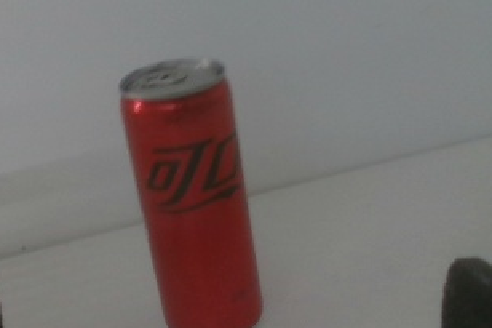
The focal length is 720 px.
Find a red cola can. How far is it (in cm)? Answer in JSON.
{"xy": [176, 95], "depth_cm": 34.3}
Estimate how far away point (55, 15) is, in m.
0.496
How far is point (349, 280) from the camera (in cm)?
45.1
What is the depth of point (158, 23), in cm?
51.2
